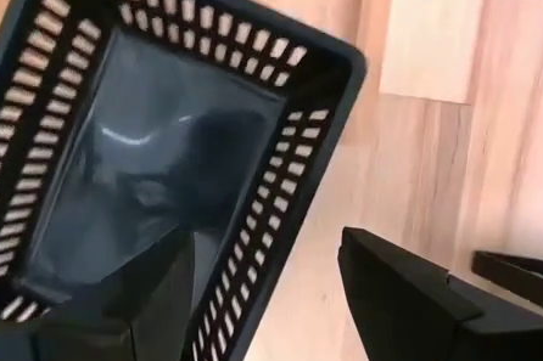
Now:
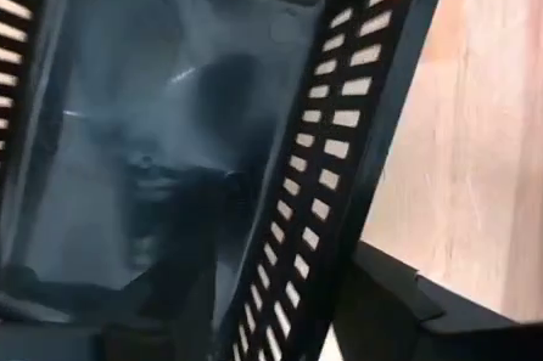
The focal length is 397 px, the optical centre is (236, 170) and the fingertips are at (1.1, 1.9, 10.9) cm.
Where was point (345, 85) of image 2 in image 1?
[297, 147]
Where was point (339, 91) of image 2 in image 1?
[293, 150]
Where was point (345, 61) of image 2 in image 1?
[298, 135]
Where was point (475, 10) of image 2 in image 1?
[384, 116]
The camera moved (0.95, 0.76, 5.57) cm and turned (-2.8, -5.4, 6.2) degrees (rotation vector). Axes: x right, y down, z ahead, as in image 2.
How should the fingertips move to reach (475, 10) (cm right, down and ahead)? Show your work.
Same point in image 1: (384, 116)
Lens distortion: small
Without the rotation = (384, 116) rotated by (2.8, 5.4, -6.2) degrees = (422, 75)
Parallax in y = 75 - 10 = 65 px
Pixels from centre = 75 - 170 = -95 px
Depth = (focal length * move down - pixels from centre * move ahead) / parallax = (397 * 0.76 - (-95) * 5.57) / 65 = (301.72 - (-529.15)) / 65 = 830.87 / 65 = 12.8 cm
Right of the camera = (x - centre x) * depth / focal length = (475 - 236) * 12.8 / 397 = 7.7 cm
Down from the camera = (y - centre y) * depth / focal length = (10 - 170) * 12.8 / 397 = -5.2 cm
From the fingertips = (right, down, depth) - fingertips = (7.7, -5.2, 12.8) - (1.1, 1.9, 10.9) = (6.6, -7.1, 1.9) cm
Between the fingers? no
